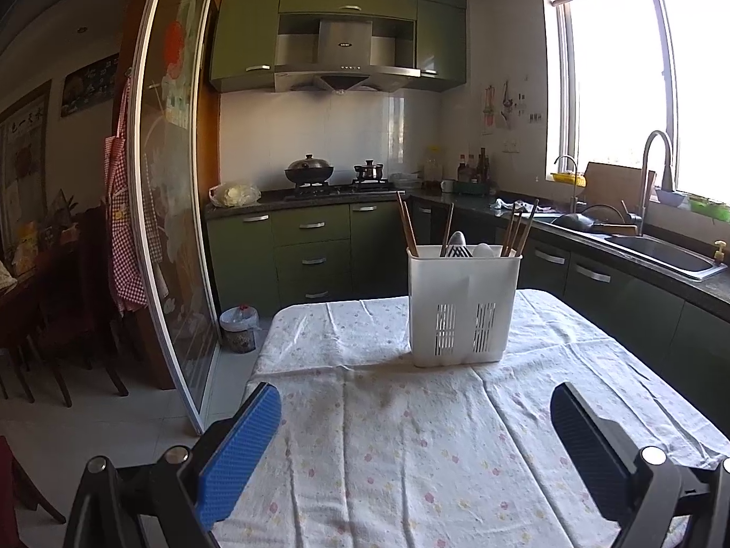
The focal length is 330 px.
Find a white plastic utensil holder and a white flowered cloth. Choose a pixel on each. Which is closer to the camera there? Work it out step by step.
White plastic utensil holder: at (463, 305), depth ≈ 41.6 cm
White flowered cloth: at (418, 480), depth ≈ 27.4 cm
Depths: 27.4 < 41.6
Closer to the camera: white flowered cloth
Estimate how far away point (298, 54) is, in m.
1.808
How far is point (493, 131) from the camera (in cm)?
195.6
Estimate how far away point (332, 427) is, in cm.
33.4
